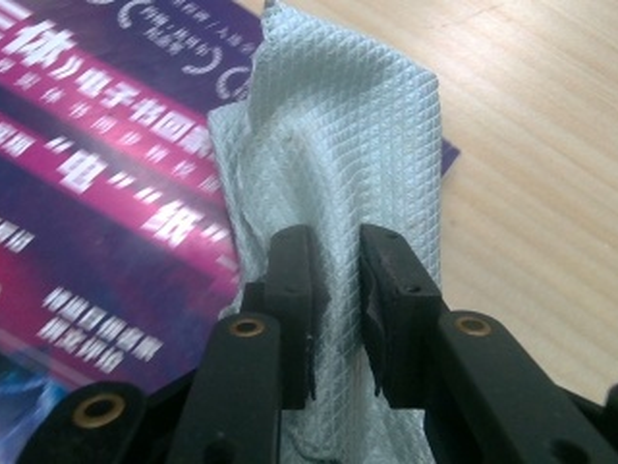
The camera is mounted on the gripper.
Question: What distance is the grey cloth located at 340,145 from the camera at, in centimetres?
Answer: Depth: 10.2 cm.

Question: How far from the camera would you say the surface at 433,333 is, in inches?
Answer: It's 2.7 in away.

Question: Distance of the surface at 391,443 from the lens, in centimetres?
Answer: Roughly 8.9 cm.

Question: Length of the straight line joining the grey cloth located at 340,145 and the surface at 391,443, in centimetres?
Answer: Best guess: 6.8 cm.

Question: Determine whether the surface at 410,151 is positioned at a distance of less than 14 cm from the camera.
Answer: Yes.

